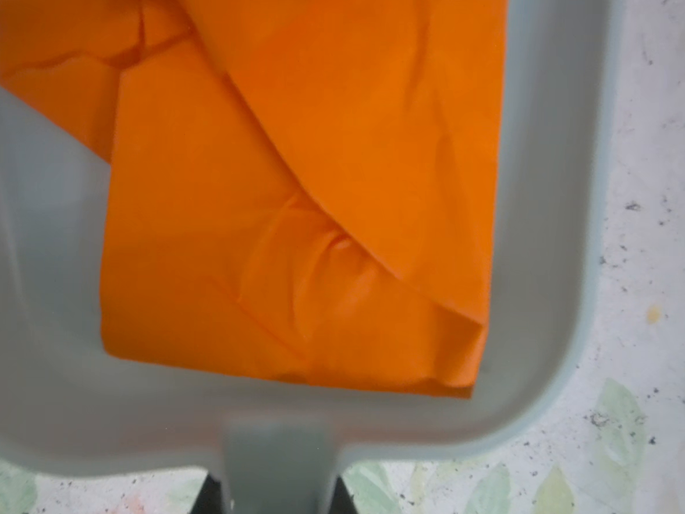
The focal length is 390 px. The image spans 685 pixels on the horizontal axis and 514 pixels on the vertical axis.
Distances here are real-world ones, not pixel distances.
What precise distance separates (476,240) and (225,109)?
0.053m

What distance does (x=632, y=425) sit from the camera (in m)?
0.215

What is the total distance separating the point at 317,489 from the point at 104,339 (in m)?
0.051

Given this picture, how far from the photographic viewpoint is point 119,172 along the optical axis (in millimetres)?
71

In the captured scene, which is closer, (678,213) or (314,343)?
(314,343)

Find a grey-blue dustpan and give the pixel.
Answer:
[0, 314]

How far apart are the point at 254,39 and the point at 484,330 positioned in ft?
0.222

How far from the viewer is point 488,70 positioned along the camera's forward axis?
3.02 inches

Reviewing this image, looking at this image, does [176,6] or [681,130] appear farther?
[681,130]

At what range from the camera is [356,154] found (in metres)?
0.074

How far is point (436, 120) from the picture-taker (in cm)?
7.6

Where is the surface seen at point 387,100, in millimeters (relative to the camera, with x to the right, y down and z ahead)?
(7, -27, 74)

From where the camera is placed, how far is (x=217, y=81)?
0.071 metres

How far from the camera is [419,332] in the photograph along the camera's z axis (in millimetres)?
83

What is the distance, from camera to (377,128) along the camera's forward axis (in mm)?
74

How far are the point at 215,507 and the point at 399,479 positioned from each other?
0.124m

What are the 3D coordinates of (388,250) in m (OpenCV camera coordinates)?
(0.008, -0.001, 0.078)

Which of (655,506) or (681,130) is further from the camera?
(655,506)
